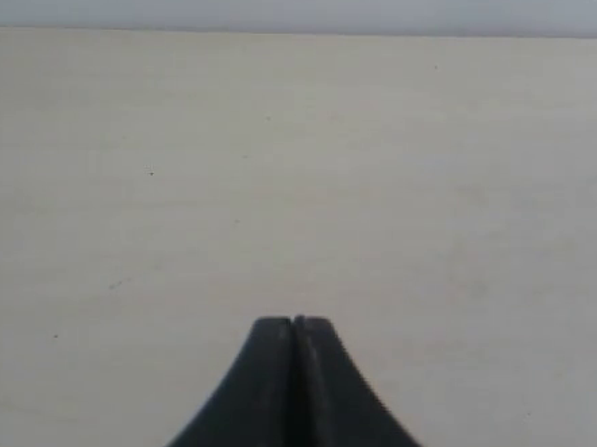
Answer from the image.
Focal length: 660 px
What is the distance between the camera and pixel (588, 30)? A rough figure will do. Looks like 74 centimetres.
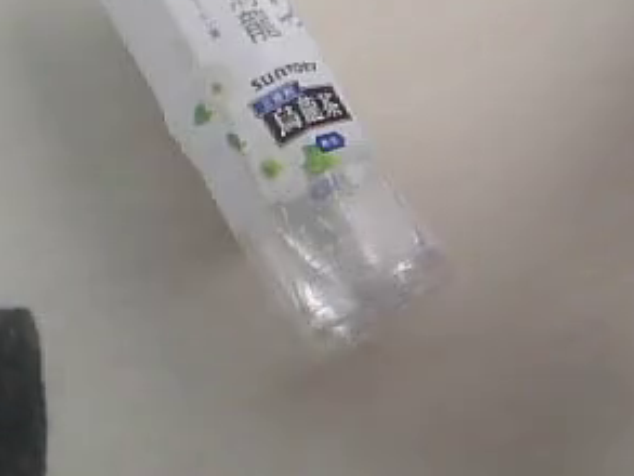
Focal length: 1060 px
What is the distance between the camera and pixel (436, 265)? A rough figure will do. Looks like 37 centimetres.
